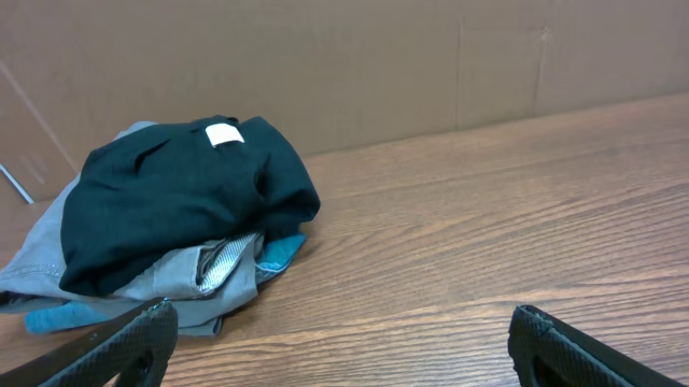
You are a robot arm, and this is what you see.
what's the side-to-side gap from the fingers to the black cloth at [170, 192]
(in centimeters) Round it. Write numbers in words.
Fifteen centimetres to the left.
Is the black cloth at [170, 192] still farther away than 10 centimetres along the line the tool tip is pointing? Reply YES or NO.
YES.
